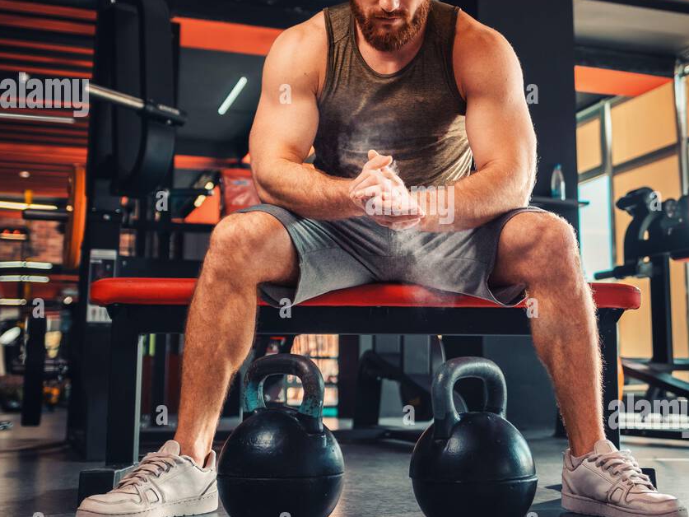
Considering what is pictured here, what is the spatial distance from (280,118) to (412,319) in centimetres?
53

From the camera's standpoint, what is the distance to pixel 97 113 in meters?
3.35

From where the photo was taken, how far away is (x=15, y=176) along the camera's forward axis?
11.3 m

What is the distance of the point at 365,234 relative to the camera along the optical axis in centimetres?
174

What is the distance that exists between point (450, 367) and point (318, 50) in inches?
30.4

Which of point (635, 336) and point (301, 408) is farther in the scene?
point (635, 336)

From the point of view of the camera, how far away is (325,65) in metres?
1.87

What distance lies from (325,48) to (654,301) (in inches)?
99.8

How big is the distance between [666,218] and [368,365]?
1.58 metres

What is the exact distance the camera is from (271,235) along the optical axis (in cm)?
164

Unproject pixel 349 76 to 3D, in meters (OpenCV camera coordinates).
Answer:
(0.01, -0.40, 1.85)

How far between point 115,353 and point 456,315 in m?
0.76

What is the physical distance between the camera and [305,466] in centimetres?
149

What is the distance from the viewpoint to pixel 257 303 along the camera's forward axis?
1.69 meters

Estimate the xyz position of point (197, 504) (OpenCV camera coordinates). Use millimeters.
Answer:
(-285, 481, 1692)

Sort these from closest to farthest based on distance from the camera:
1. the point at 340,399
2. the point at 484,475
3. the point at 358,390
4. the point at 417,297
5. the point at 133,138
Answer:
the point at 484,475, the point at 417,297, the point at 133,138, the point at 358,390, the point at 340,399

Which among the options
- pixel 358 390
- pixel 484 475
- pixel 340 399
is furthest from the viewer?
pixel 340 399

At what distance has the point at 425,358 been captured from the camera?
16.0 feet

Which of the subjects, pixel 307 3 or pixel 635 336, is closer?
pixel 307 3

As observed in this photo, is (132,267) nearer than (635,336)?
Yes

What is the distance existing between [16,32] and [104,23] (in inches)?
135

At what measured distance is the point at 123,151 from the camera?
3142mm

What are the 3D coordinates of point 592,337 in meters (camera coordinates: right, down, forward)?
(0.49, 0.16, 1.65)
